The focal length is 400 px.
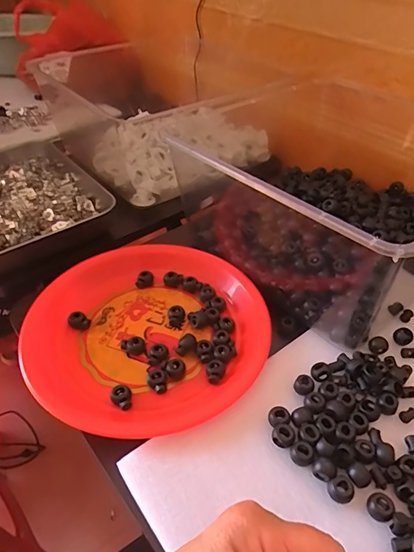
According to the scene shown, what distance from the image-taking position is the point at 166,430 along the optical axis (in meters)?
0.32

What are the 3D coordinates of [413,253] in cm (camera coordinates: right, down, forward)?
(14.0, -1.6, 27.4)

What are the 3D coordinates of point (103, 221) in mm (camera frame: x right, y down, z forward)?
(-126, -66, 495)

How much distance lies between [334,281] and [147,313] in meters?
0.20

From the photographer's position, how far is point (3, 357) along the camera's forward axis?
1.17 metres

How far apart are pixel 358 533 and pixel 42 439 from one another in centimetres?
95.8

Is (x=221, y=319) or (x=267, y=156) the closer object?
(x=221, y=319)

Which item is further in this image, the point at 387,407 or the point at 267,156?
the point at 267,156

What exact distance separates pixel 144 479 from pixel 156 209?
364mm

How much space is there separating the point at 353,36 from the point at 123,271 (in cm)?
41.4

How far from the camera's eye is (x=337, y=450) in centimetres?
29.9

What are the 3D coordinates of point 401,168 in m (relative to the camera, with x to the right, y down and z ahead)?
(0.261, -0.145, 0.541)

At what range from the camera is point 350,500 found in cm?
28.2

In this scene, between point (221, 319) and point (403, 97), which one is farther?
point (403, 97)

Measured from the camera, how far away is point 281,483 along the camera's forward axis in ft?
0.97

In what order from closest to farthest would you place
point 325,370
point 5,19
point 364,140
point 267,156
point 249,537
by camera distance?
1. point 249,537
2. point 325,370
3. point 364,140
4. point 267,156
5. point 5,19

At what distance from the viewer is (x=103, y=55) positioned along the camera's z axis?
2.632ft

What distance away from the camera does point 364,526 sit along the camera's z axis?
0.27 m

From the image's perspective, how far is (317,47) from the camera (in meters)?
0.56

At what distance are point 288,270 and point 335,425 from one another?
0.16 metres

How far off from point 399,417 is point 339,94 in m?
0.44

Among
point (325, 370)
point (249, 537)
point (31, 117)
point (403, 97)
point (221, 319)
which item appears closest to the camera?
point (249, 537)

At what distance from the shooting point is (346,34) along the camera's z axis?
0.52 m
